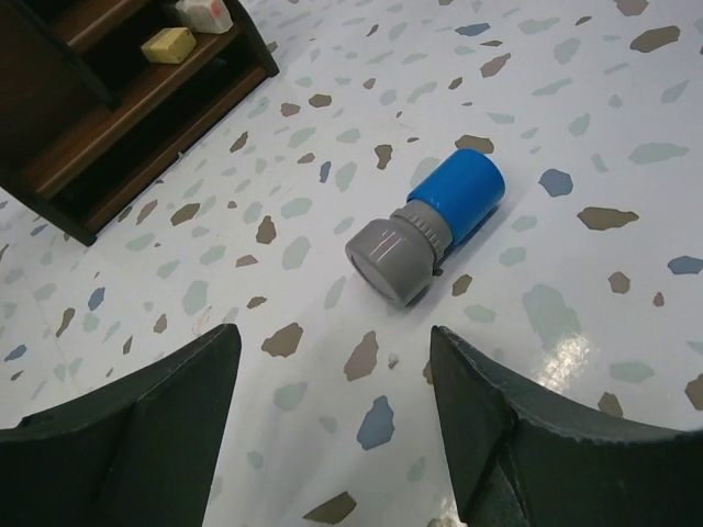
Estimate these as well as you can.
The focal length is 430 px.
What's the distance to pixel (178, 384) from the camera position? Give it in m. 0.096 meters
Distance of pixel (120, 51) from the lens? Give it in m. 0.281 meters
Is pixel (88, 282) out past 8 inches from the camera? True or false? true
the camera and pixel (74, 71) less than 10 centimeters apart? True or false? false
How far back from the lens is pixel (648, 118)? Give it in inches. 7.0 inches
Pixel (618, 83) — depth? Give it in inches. 7.7 inches
